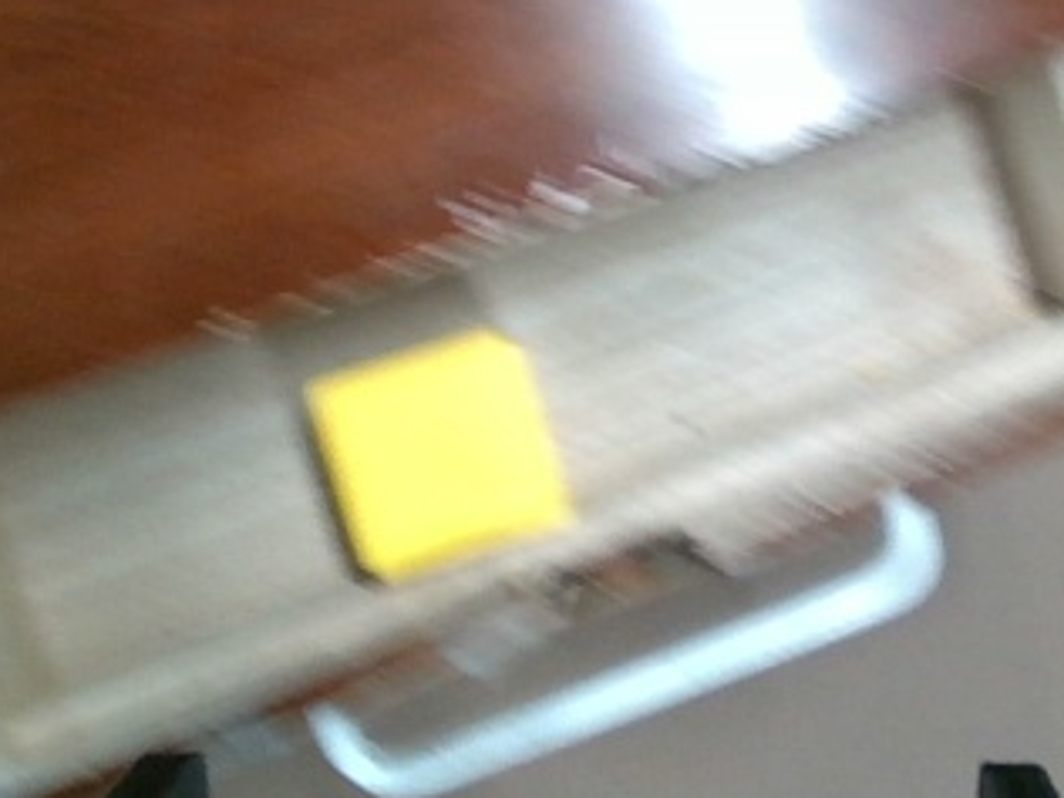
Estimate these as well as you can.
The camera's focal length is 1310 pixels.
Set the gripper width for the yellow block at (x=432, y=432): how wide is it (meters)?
Roughly 0.060 meters.

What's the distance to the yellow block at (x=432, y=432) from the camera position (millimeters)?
Looks like 364 millimeters.

